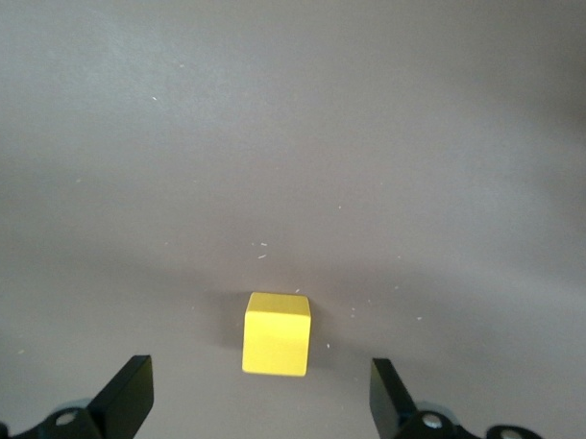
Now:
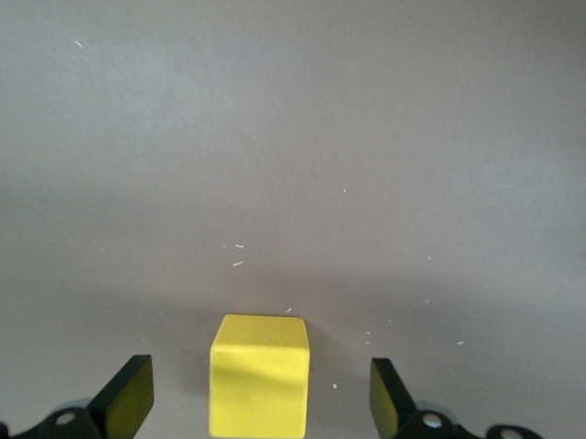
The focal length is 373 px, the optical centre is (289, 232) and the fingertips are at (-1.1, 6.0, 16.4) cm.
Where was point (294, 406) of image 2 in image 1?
[299, 355]
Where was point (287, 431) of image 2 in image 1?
[294, 370]
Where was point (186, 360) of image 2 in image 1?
[222, 323]
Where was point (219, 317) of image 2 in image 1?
[247, 293]
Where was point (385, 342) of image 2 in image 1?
[366, 316]
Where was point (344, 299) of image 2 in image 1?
[337, 284]
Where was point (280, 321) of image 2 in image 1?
[291, 298]
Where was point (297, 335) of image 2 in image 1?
[302, 308]
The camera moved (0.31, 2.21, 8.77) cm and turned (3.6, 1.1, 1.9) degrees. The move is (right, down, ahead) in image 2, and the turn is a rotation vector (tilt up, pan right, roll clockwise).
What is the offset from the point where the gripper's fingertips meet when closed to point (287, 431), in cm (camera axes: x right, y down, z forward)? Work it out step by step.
Match in image 1: (294, 370)
Lens distortion: small
Without the rotation = (294, 370) rotated by (-3.6, -1.1, -1.9) degrees = (292, 397)
Parallax in y = 397 - 431 = -34 px
Pixels from centre = 397 - 232 = 165 px
Depth = (focal length · move down - pixels from centre · move ahead) / parallax = (373 · 2.21 - 165 · 8.77) / (-34) = (824.33 - 1447.05) / (-34) = -622.72 / (-34) = 18.3 cm
Right of the camera = (x - centre x) · depth / focal length = (287 - 289) · 18.3 / 373 = -0.1 cm
Down from the camera = (y - centre y) · depth / focal length = (431 - 232) · 18.3 / 373 = 9.8 cm
Offset = (right, down, depth) - fingertips = (-0.1, 9.8, 18.3) - (-1.1, 6.0, 16.4) = (1.0, 3.8, 1.9) cm
Between the fingers? no
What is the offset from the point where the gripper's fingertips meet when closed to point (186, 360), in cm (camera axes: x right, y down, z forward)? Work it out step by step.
Match in image 1: (222, 323)
Lens distortion: small
Without the rotation = (222, 323) rotated by (-3.6, -1.1, -1.9) degrees = (217, 351)
Parallax in x = 217 - 186 = 31 px
Pixels from centre = 217 - 289 = -72 px
Depth = (focal length · move right - pixels from centre · move ahead) / parallax = (373 · 0.31 - (-72) · 8.77) / 31 = (115.63 - (-631.44)) / 31 = 747.07 / 31 = 24.1 cm
Right of the camera = (x - centre x) · depth / focal length = (186 - 289) · 24.1 / 373 = -6.7 cm
Down from the camera = (y - centre y) · depth / focal length = (360 - 232) · 24.1 / 373 = 8.3 cm
Offset = (right, down, depth) - fingertips = (-6.7, 8.3, 24.1) - (-1.1, 6.0, 16.4) = (-5.6, 2.3, 7.7) cm
Between the fingers? no
